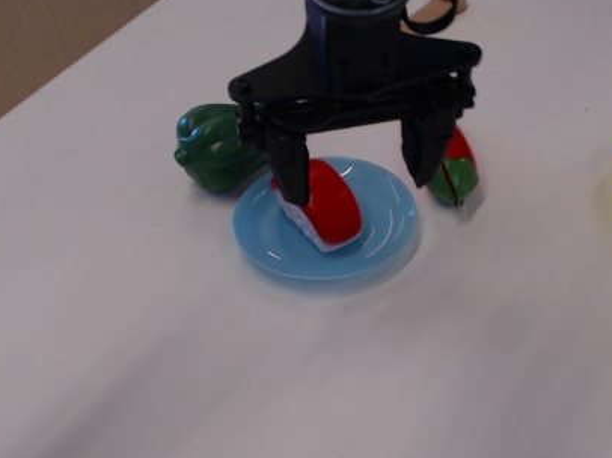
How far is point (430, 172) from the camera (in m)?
0.410
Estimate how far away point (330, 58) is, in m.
0.342
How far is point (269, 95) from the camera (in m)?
0.356
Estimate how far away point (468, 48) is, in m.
0.374
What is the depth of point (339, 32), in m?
0.332
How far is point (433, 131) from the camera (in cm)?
38.5
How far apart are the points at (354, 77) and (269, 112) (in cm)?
3.9
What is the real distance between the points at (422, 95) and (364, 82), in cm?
3.7
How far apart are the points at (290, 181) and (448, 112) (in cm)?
7.3
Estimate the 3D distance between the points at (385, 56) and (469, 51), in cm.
4.4
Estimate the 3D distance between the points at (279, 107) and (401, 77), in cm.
5.0
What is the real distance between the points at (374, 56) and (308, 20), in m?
0.045
